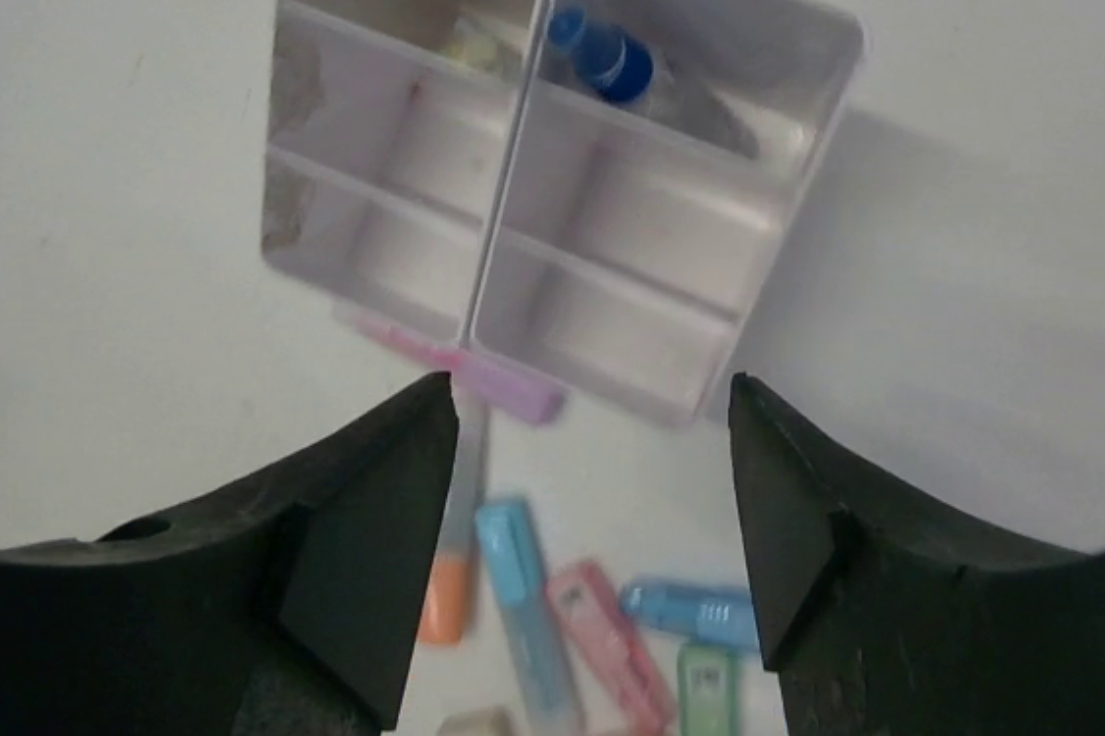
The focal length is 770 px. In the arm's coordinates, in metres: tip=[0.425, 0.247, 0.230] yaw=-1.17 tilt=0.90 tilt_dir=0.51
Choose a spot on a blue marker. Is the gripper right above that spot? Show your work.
Blue marker: pixel (705, 613)
Going straight down, the gripper lands at: (675, 346)
Error right in the image ≈ 0.015 m
Error up in the image ≈ -0.119 m
Image right, in the arm's axes = (cos(yaw), sin(yaw)) = (cos(-1.17), sin(-1.17)) = (0.390, -0.921)
Image up, in the arm's axes = (-sin(yaw), cos(yaw)) = (0.921, 0.390)
Move = error right * image right + error up * image up = 0.015 * (0.390, -0.921) + (-0.119) * (0.921, 0.390) = (-0.104, -0.060) m
Target = tip + move = (0.425, 0.247) + (-0.104, -0.060) = (0.321, 0.187) m
Distance to move = sqrt((-0.104)^2 + (-0.060)^2) = 0.120 m
Lined up (within 0.02 m)? 0.120 >= 0.02, so no
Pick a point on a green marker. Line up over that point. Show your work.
Green marker: pixel (705, 666)
Going straight down, the gripper lands at: (675, 346)
Error right in the image ≈ 0.015 m
Error up in the image ≈ -0.143 m
Image right, in the arm's axes = (cos(yaw), sin(yaw)) = (cos(-1.17), sin(-1.17)) = (0.390, -0.921)
Image up, in the arm's axes = (-sin(yaw), cos(yaw)) = (0.921, 0.390)
Move = error right * image right + error up * image up = 0.015 * (0.390, -0.921) + (-0.143) * (0.921, 0.390) = (-0.126, -0.070) m
Target = tip + move = (0.425, 0.247) + (-0.126, -0.070) = (0.299, 0.177) m
Distance to move = sqrt((-0.126)^2 + (-0.070)^2) = 0.144 m
Already lined up (within 0.02 m)? 0.144 >= 0.02, so no
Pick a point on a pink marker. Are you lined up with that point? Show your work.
Pink marker: pixel (591, 621)
Going straight down, the gripper lands at: (675, 346)
Error right in the image ≈ -0.037 m
Error up in the image ≈ -0.126 m
Image right, in the arm's axes = (cos(yaw), sin(yaw)) = (cos(-1.17), sin(-1.17)) = (0.390, -0.921)
Image up, in the arm's axes = (-sin(yaw), cos(yaw)) = (0.921, 0.390)
Move = error right * image right + error up * image up = -0.037 * (0.390, -0.921) + (-0.126) * (0.921, 0.390) = (-0.130, -0.015) m
Target = tip + move = (0.425, 0.247) + (-0.130, -0.015) = (0.295, 0.232) m
Distance to move = sqrt((-0.130)^2 + (-0.015)^2) = 0.131 m
Lined up (within 0.02 m)? 0.131 >= 0.02, so no
